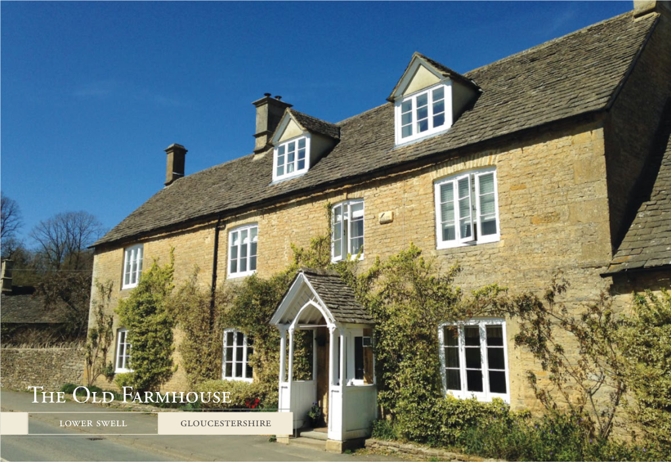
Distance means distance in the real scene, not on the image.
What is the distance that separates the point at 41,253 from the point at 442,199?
53084 millimetres

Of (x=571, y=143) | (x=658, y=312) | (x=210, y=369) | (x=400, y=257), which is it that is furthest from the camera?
(x=210, y=369)

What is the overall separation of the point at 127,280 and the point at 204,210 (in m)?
5.72

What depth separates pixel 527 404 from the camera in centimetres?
1059

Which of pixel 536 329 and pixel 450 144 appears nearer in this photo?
pixel 536 329

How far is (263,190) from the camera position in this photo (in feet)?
60.3

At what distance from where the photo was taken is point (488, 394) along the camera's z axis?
1123 cm

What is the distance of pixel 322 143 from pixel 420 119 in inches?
171

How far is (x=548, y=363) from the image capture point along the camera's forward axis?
10.4 meters

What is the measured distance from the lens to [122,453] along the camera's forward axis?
11.8m

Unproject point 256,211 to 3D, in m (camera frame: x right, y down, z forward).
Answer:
(-2.62, -0.85, 18.02)

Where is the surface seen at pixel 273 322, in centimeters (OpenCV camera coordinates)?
(-160, 221, 1420)

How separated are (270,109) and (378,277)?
12051 mm

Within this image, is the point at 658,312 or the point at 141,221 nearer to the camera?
the point at 658,312

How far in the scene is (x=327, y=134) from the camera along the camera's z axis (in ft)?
59.3

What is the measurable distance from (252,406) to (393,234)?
6.74 meters

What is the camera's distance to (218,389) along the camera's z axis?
55.2 feet

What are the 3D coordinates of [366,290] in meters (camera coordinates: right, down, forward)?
(0.80, 1.37, 13.95)

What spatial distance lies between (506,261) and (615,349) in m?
2.67

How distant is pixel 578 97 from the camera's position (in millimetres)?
11484

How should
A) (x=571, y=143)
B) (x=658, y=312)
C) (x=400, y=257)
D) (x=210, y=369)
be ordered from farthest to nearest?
(x=210, y=369), (x=400, y=257), (x=571, y=143), (x=658, y=312)

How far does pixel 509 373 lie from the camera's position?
35.9 ft

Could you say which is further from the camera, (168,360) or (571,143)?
(168,360)
